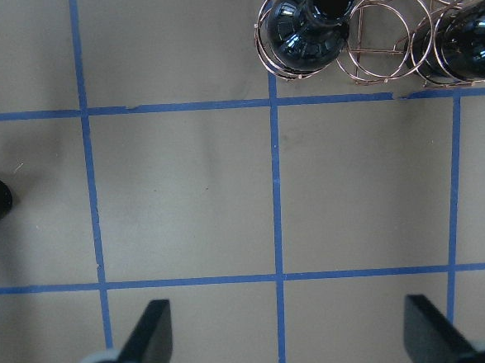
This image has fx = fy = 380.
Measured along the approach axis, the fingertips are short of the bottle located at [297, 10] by sixteen centimetres.
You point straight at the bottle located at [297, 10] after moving two centimetres to the right and seventeen centimetres up.
